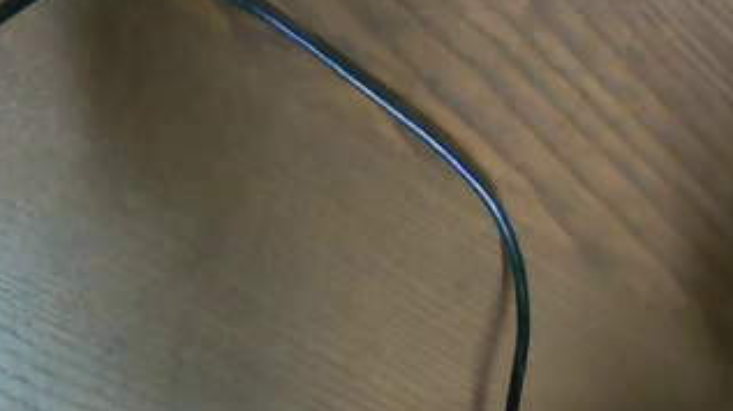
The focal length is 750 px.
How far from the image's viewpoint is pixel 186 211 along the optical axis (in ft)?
0.819

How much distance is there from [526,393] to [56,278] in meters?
0.192

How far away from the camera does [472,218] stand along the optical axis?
29.7 centimetres

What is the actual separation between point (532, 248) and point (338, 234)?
0.083m

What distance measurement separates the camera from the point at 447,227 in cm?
29.3

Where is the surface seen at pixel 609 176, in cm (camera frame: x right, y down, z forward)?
(9.5, -1.0, 32.2)

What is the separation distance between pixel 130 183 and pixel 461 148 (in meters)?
0.123

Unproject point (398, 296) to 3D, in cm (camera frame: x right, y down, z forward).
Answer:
(1.1, 3.5, 28.7)

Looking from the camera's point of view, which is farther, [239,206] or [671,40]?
[671,40]

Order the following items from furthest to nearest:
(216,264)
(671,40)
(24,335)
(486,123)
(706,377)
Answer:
1. (706,377)
2. (671,40)
3. (486,123)
4. (216,264)
5. (24,335)

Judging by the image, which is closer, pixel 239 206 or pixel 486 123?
pixel 239 206

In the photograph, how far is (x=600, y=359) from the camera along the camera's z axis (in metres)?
0.329

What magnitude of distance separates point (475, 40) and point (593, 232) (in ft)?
0.304

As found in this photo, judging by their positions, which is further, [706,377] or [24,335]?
[706,377]

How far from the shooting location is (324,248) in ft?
0.894

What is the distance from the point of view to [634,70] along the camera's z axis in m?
0.322

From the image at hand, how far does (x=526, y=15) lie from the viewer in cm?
29.8

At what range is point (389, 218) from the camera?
0.282m

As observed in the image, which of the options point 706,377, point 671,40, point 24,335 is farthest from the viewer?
point 706,377

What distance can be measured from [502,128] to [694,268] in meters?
0.115

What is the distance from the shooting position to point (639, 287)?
334 mm

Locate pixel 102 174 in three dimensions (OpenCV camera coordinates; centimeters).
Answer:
(-8.6, -1.0, 23.7)

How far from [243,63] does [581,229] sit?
0.153m
